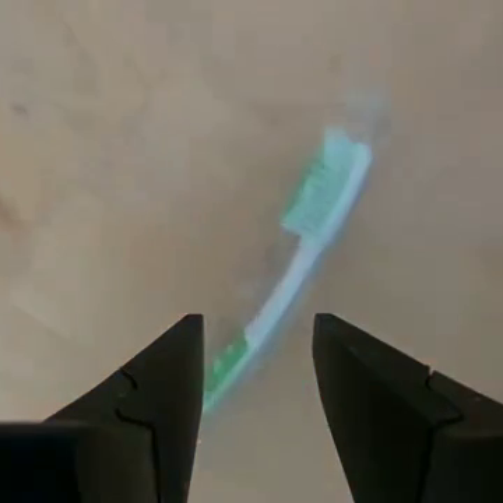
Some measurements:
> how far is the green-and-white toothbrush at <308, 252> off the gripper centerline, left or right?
Right by 2.0 centimeters.
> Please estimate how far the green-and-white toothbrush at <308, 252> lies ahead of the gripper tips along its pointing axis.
4.5 centimeters.
